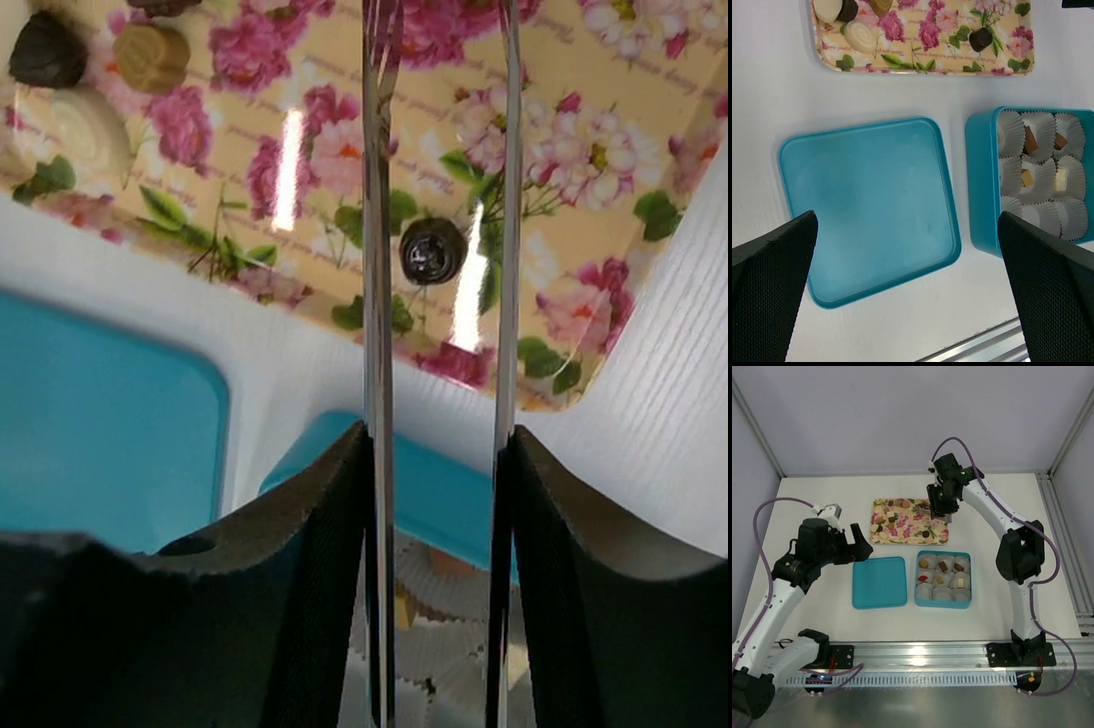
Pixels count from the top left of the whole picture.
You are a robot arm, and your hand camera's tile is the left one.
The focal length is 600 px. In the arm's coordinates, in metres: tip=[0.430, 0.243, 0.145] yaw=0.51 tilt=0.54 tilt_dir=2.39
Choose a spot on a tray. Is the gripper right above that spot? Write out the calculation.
Tray: pixel (614, 137)
Where the gripper would land: (494, 308)
Error right in the picture ≈ 0.044 m
Error up in the picture ≈ 0.071 m
Picture right, in the arm's axes = (cos(yaw), sin(yaw)) = (cos(0.51), sin(0.51)) = (0.873, 0.488)
Picture up, in the arm's axes = (-sin(yaw), cos(yaw)) = (-0.488, 0.873)
Move = error right · picture right + error up · picture up = 0.044 · (0.873, 0.488) + 0.071 · (-0.488, 0.873) = (0.004, 0.083) m
Goal = tip + move = (0.430, 0.243) + (0.004, 0.083) = (0.434, 0.326) m
Length of the move = √(0.004² + 0.083²) = 0.083 m
Lined up (within 0.02 m)? 0.083 ≥ 0.02, so no
